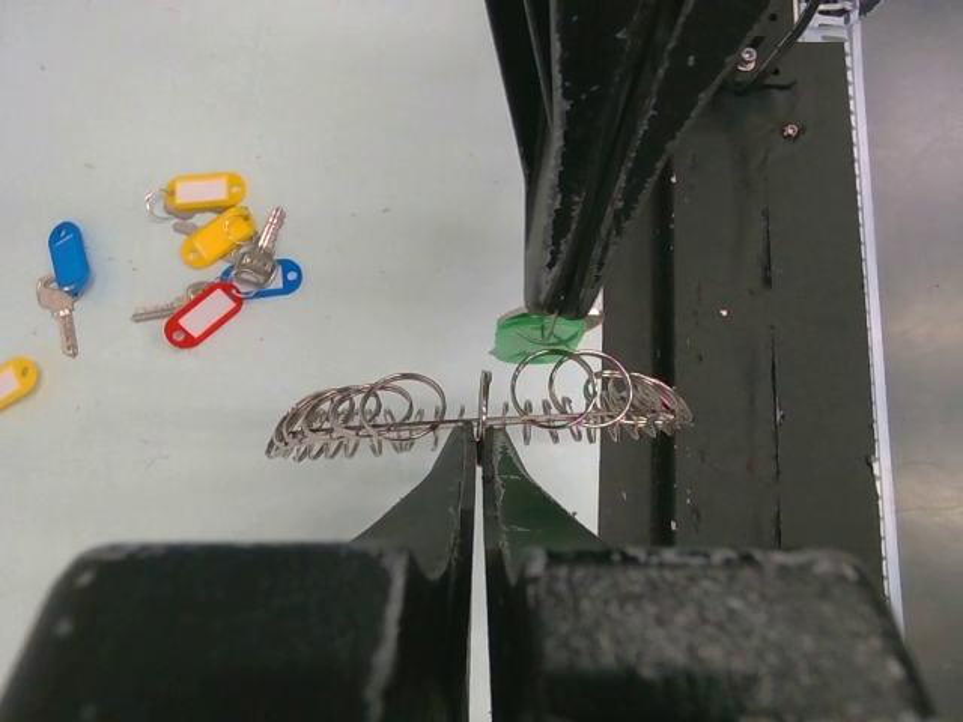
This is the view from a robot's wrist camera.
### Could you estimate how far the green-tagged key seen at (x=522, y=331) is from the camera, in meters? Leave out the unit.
0.140

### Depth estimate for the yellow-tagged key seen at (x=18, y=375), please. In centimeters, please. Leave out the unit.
32.9

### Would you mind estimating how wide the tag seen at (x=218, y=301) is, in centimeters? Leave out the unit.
2.1

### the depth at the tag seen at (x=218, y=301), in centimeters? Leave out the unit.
33.8

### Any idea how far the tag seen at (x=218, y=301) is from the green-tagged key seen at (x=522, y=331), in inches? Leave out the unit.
10.2

